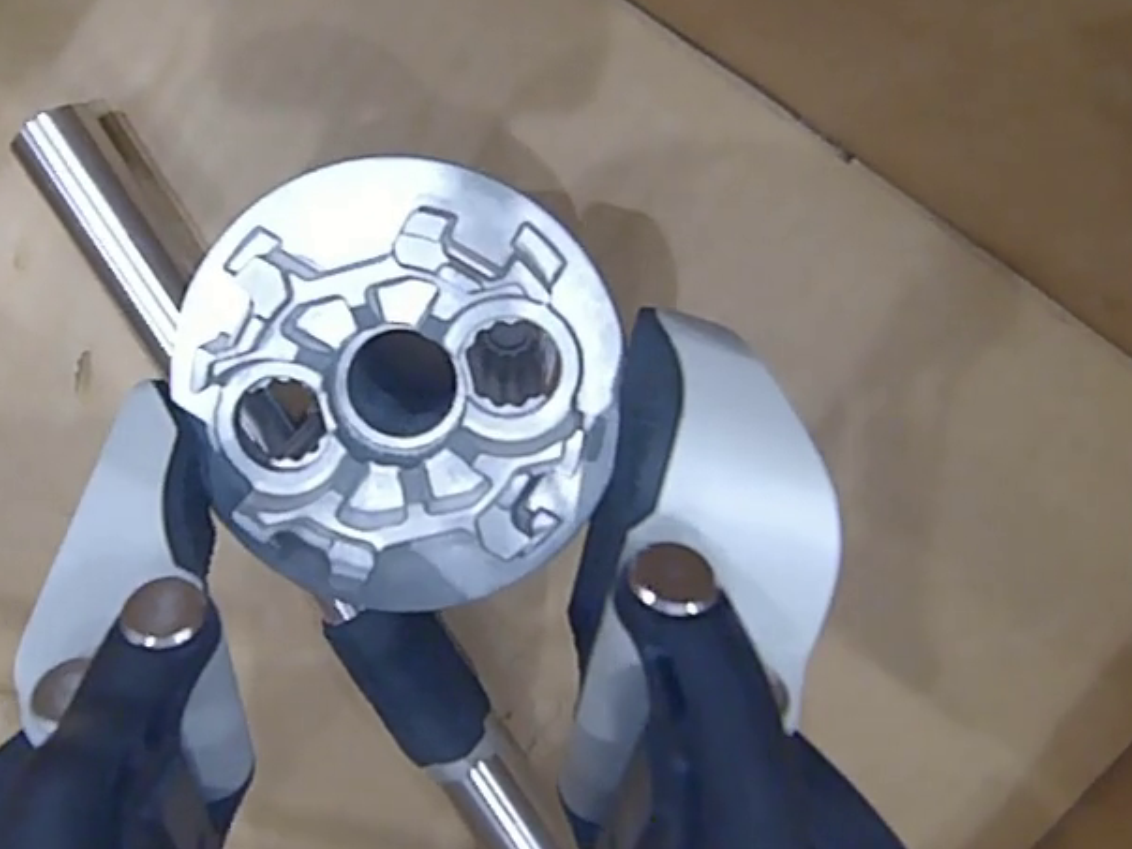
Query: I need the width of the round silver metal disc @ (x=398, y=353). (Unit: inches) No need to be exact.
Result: My estimate is 2 inches.
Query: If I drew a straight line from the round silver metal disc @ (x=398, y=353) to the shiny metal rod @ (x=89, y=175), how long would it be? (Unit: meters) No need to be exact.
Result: I'd say 0.08 meters.
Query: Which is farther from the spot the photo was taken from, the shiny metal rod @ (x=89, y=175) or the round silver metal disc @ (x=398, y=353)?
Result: The shiny metal rod, it's more distant.
